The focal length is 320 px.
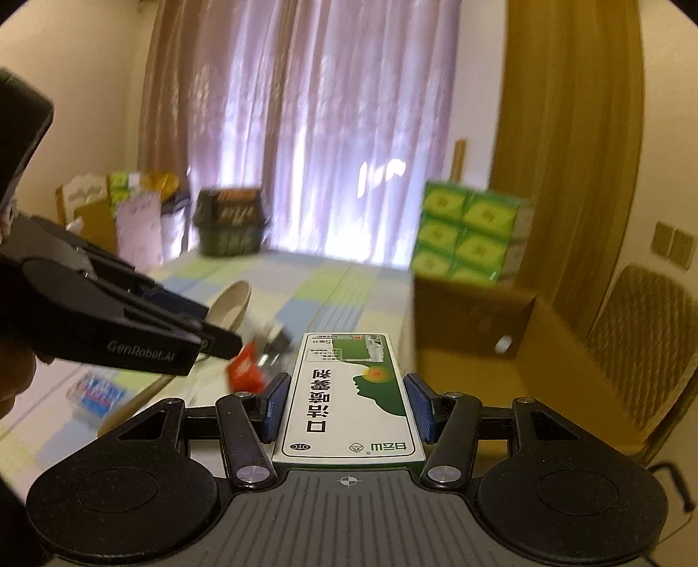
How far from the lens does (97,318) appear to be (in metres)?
0.07

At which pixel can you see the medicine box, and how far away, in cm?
(354, 393), 11.7 cm

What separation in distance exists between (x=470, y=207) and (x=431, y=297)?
0.31 m

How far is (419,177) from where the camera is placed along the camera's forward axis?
1.52m

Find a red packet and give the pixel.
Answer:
[245,369]

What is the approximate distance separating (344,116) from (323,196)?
0.45 m

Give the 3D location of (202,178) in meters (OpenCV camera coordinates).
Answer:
(-0.824, -0.694, 1.620)

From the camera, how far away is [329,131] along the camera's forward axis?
149.8 centimetres

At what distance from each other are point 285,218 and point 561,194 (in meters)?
1.35

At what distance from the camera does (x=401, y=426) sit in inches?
3.91

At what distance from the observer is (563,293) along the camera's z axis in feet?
2.74

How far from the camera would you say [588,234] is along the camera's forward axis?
2.458 ft

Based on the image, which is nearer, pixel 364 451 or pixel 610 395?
pixel 364 451

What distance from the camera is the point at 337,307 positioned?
0.61 meters

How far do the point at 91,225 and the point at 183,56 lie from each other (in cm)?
116.9

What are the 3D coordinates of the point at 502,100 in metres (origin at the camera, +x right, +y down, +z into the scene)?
(0.394, -0.511, 0.644)

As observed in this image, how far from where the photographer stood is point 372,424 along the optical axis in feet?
0.33

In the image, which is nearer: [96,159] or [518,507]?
[518,507]

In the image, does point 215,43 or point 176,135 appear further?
point 176,135
